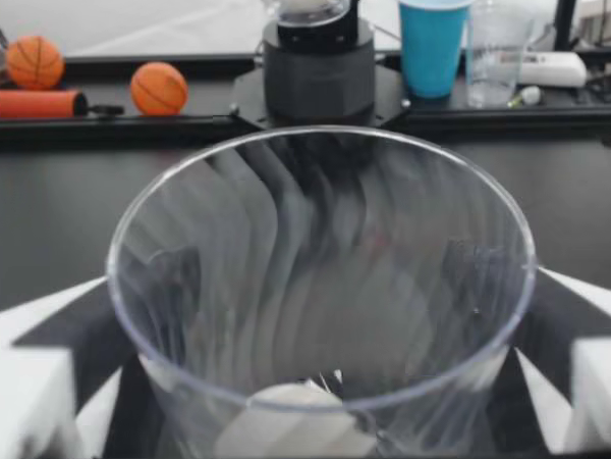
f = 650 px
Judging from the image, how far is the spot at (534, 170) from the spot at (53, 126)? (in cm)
51
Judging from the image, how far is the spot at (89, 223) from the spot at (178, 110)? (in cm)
20
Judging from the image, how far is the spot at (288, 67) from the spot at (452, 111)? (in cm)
19
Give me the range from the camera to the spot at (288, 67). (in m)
0.67
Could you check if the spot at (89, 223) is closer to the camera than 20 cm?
No.
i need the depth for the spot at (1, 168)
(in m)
0.68
